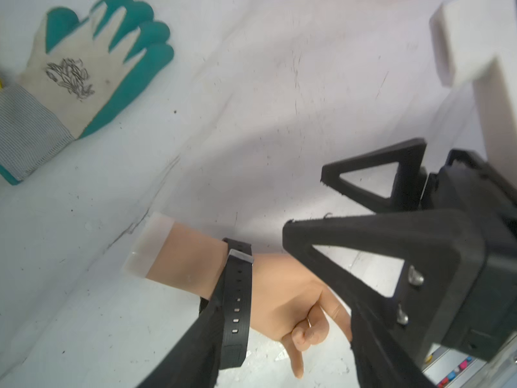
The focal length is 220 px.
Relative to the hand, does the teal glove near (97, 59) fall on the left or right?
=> left
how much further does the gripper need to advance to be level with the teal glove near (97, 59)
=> about 0.211 m
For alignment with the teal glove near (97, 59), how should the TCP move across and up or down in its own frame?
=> left by 0.210 m / up by 0.101 m
